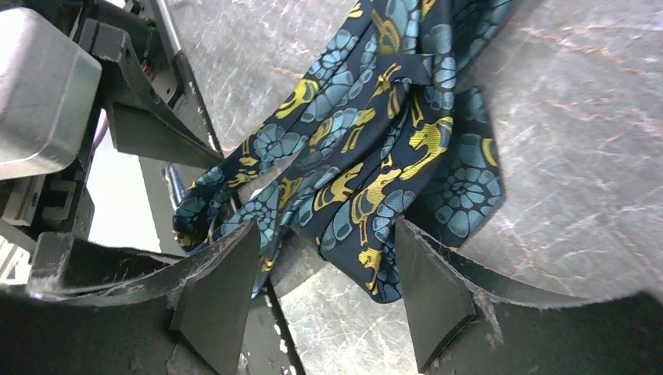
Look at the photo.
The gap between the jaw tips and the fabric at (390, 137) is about 6 cm.
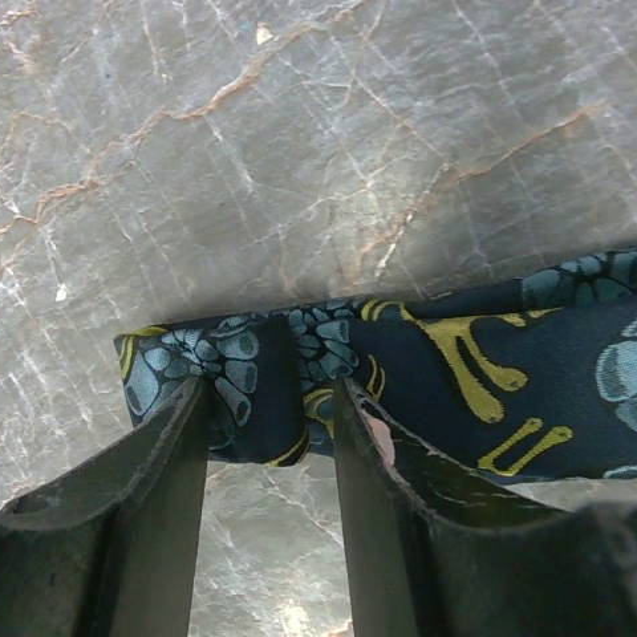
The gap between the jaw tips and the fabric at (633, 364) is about 8 cm.
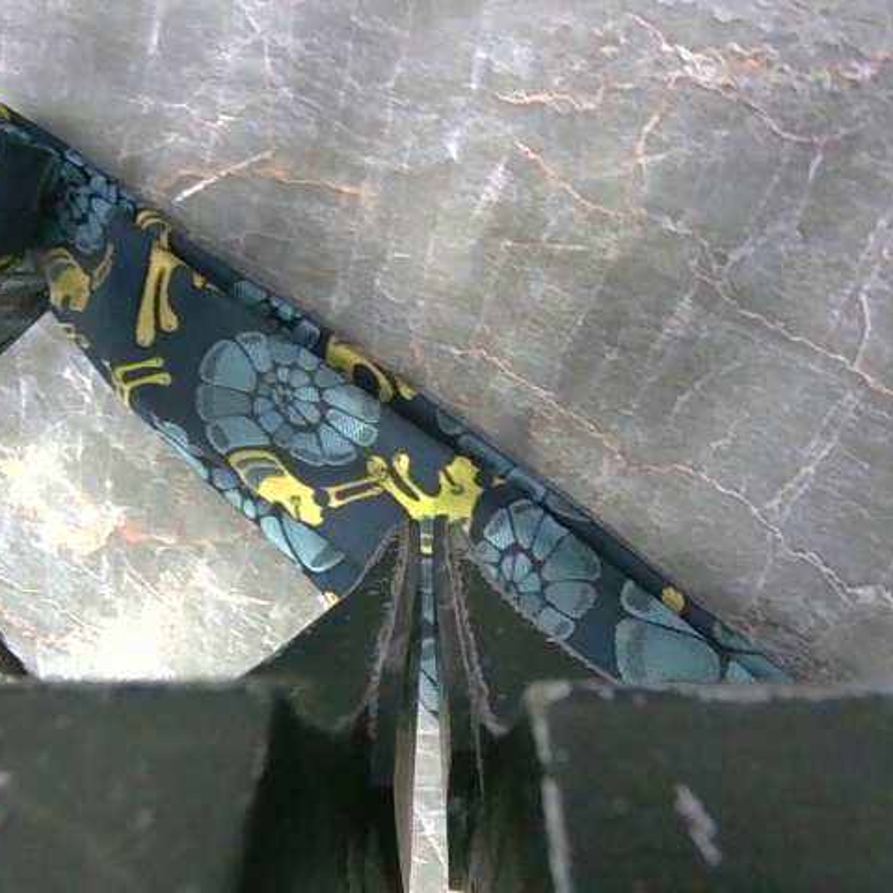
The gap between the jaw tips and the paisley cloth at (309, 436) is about 4 cm.
